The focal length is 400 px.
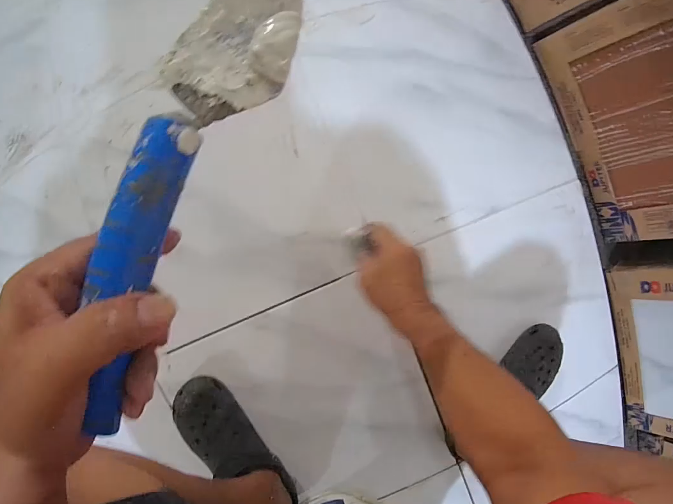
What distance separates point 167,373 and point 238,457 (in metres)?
0.172

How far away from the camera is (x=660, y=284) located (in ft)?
1.690

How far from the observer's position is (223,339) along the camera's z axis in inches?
22.70

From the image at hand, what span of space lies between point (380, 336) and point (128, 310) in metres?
0.502

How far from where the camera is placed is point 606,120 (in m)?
0.531

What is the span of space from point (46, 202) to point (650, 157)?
99.6 centimetres

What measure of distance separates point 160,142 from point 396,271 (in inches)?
12.69

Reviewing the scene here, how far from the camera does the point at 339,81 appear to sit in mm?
562

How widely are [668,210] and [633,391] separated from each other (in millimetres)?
418

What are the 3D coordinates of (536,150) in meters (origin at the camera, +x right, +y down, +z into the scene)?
(0.330, -0.176, 0.587)

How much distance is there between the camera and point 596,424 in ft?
2.131

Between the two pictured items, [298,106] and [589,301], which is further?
[589,301]

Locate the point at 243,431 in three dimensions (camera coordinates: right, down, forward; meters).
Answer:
(-0.147, 0.271, 0.550)

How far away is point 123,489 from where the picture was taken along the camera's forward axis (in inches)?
8.92

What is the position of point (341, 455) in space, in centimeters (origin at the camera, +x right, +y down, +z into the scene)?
(0.4, 33.9, 59.9)

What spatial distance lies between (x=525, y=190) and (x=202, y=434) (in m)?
0.642

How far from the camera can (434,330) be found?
376 mm

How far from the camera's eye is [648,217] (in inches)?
20.68

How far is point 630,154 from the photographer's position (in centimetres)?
51.4
